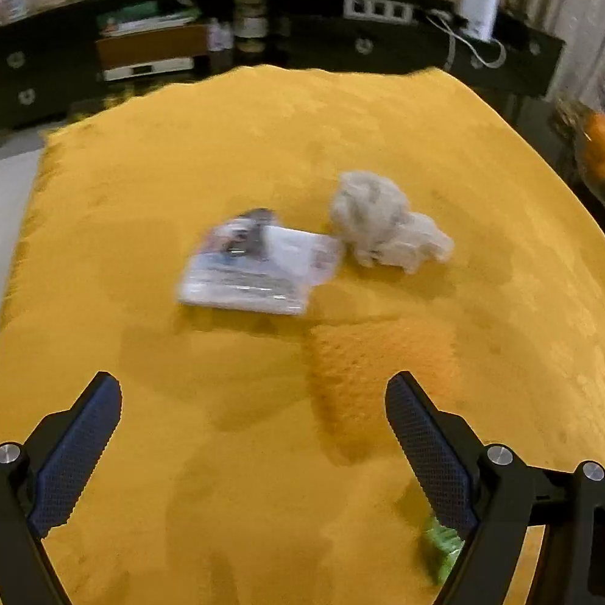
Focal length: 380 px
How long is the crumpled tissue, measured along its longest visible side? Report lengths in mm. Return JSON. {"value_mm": 75}
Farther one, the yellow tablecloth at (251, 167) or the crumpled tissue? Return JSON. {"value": "yellow tablecloth"}
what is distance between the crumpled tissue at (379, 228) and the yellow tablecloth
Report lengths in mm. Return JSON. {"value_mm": 130}
